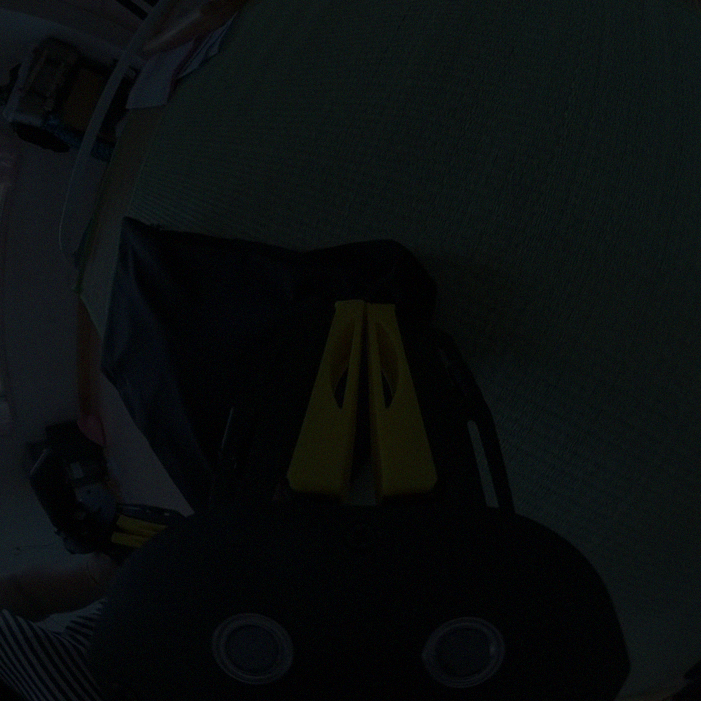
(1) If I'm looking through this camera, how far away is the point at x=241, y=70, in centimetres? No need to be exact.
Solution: 35 centimeters.
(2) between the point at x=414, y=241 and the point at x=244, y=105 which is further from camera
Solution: Farther: the point at x=244, y=105
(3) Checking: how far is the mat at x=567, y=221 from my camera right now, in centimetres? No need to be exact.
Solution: Looks like 19 centimeters.
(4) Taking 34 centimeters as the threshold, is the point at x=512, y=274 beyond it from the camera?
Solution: no
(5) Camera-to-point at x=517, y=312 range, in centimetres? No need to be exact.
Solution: Estimated at 22 centimeters.
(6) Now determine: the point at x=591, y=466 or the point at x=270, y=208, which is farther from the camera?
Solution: The point at x=270, y=208, by depth.
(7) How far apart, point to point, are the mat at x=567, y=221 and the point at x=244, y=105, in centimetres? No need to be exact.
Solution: That's roughly 48 centimeters.
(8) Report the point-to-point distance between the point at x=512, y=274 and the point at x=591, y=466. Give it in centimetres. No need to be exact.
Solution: Roughly 19 centimeters.
